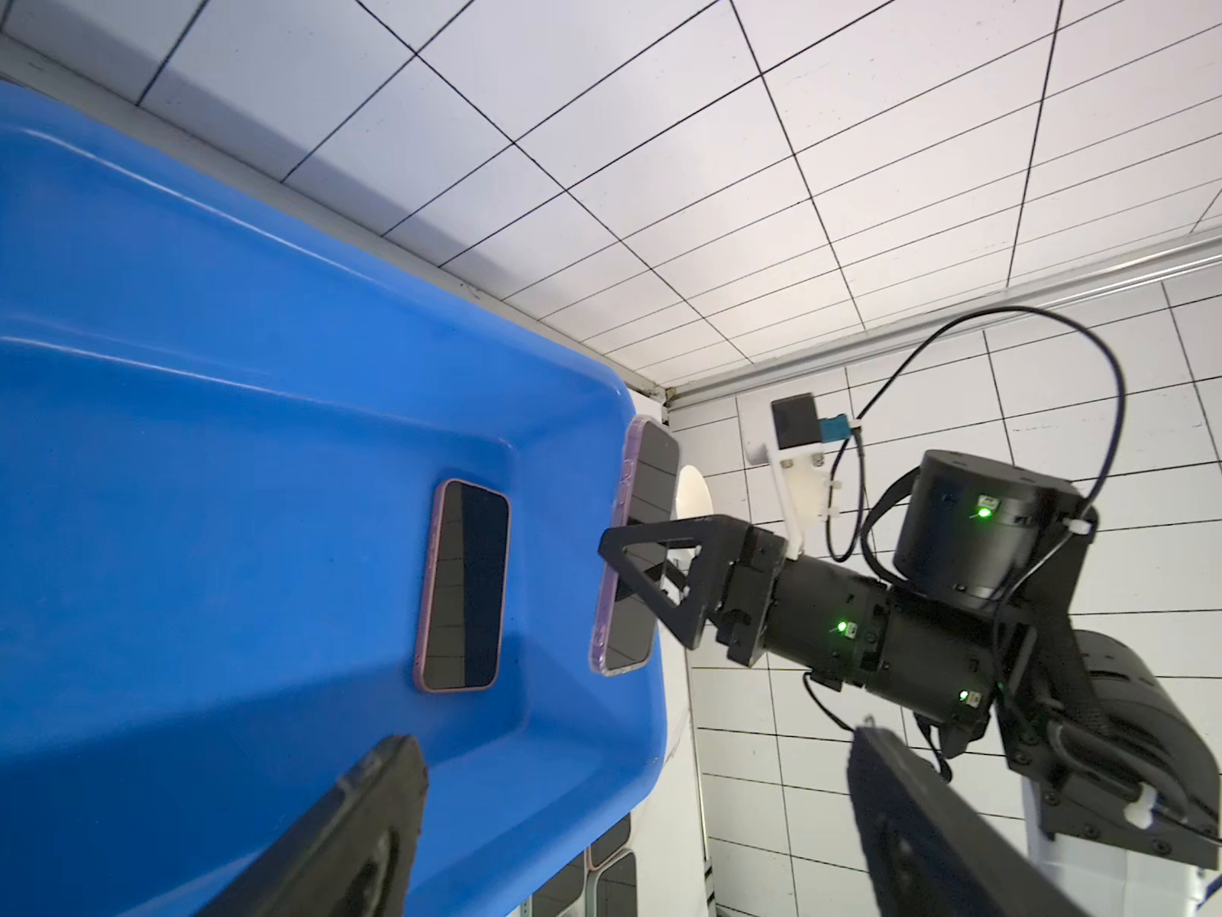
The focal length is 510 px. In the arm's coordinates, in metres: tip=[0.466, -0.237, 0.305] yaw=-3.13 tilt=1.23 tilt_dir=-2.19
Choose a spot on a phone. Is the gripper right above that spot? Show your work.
Phone: at (461, 619)
Spot straight below the gripper: (80, 716)
Error right in the picture ≈ 0.196 m
Error up in the picture ≈ 0.057 m
Picture right, in the arm's axes = (cos(yaw), sin(yaw)) = (cos(-3.13), sin(-3.13)) = (-1.000, -0.012)
Picture up, in the arm's axes = (-sin(yaw), cos(yaw)) = (0.012, -1.000)
Move = error right × picture right + error up × picture up = 0.196 × (-1.000, -0.012) + 0.057 × (0.012, -1.000) = (-0.195, -0.059) m
Target = tip + move = (0.466, -0.237) + (-0.195, -0.059) = (0.271, -0.296) m
Distance to move = √((-0.195)² + (-0.059)²) = 0.204 m
Lined up (within 0.02 m)? 0.204 ≥ 0.02, so no
